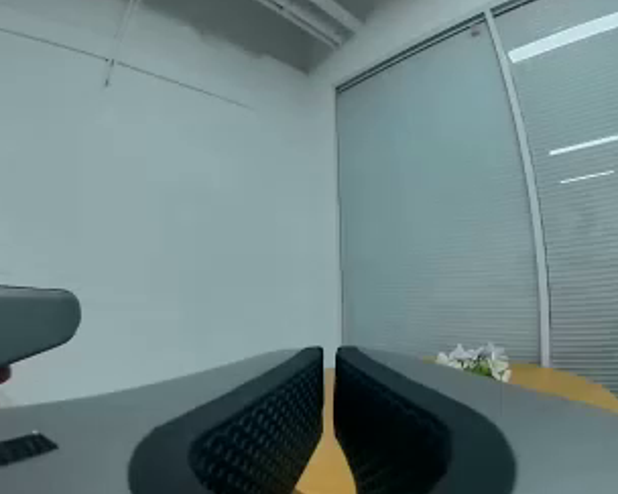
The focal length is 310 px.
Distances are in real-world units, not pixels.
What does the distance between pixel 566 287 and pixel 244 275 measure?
5.004ft

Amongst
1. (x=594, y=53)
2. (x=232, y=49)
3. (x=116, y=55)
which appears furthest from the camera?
(x=232, y=49)

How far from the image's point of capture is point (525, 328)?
1.12 m

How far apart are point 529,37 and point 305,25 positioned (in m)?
1.40

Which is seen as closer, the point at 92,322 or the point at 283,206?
the point at 92,322

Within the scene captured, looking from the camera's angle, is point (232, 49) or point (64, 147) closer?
point (64, 147)

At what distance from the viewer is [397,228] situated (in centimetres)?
160.1

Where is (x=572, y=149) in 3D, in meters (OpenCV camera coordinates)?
(1.087, -0.364, 0.957)

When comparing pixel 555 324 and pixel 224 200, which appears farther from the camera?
pixel 224 200

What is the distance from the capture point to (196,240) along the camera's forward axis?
1.53 m

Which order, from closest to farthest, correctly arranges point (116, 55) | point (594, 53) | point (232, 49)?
point (594, 53)
point (116, 55)
point (232, 49)

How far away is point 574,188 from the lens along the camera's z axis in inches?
38.06

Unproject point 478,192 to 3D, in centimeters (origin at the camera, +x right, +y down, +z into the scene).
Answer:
(78.5, -23.6, 127.5)

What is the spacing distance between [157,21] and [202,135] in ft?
2.50

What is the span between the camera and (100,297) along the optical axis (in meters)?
1.24

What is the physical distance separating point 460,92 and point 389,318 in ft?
4.12

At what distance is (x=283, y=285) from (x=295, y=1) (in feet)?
5.87

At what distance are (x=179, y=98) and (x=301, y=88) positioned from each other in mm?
955

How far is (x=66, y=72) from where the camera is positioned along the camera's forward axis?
1.13 meters

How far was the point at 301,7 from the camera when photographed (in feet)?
5.25

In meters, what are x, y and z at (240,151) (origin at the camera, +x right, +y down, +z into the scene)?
(-0.408, -0.549, 1.726)

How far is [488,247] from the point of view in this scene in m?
1.25

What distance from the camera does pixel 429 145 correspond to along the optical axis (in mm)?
1455
